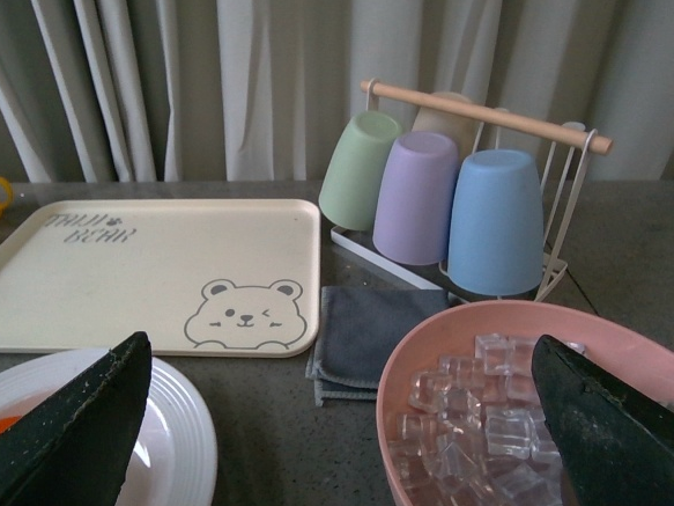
[INFO] the plate at x=171, y=470 left or right of hand: left
[INFO] forward fingertip travel left to the plate at x=171, y=470 (centimetres): 10
[INFO] the cup rack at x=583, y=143 horizontal side vs hand: right
[INFO] the cup rack offset from fingertips along pointing direction (centimetres): 27
[INFO] Gripper-view vertical move to the plate at x=171, y=470: down
